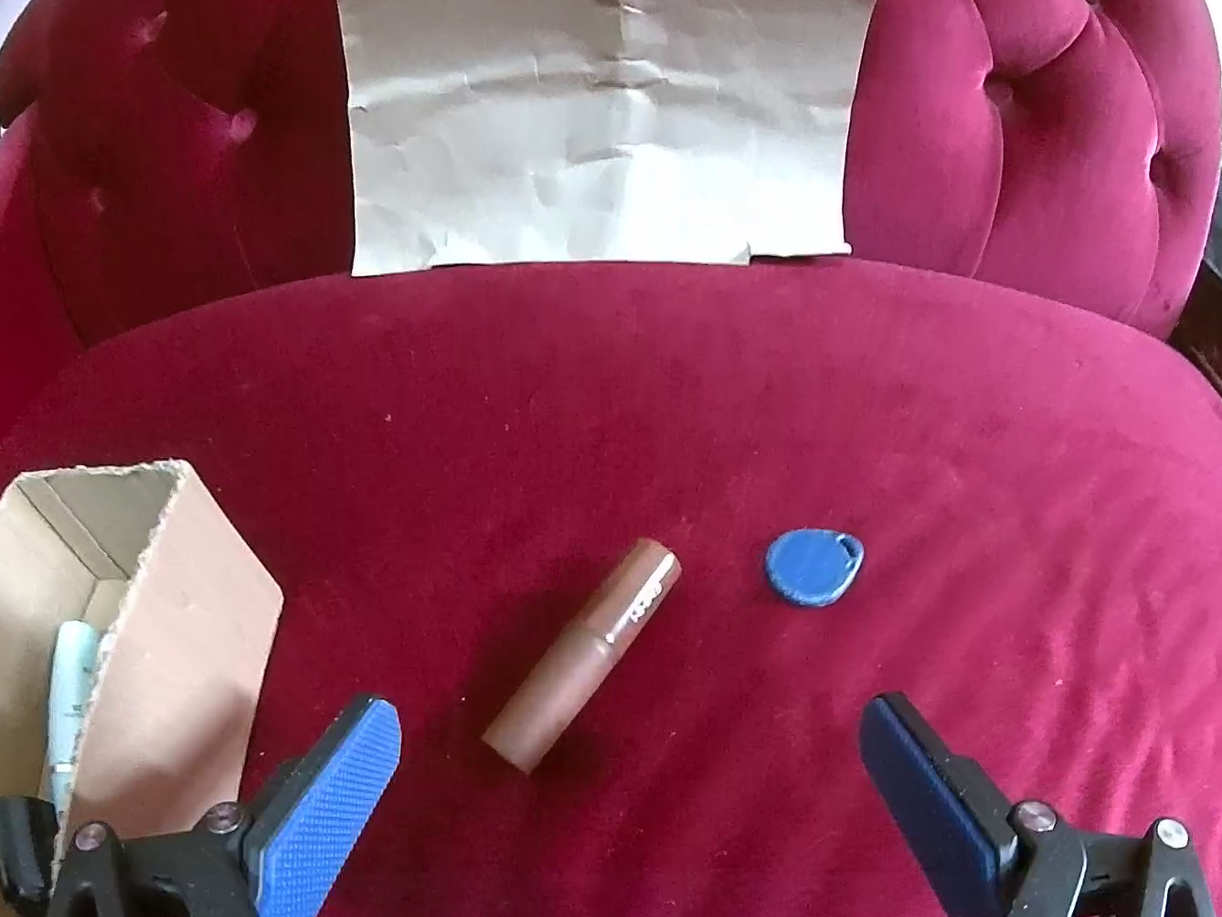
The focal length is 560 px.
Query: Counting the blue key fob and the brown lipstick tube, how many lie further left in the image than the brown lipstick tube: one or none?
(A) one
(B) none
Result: B
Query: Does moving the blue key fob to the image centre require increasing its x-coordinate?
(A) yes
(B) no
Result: B
